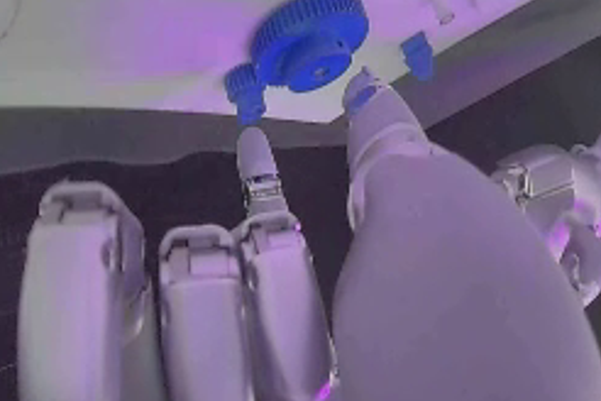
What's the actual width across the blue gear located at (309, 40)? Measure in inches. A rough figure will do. ~2 inches
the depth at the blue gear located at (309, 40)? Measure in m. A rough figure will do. ~0.14 meters
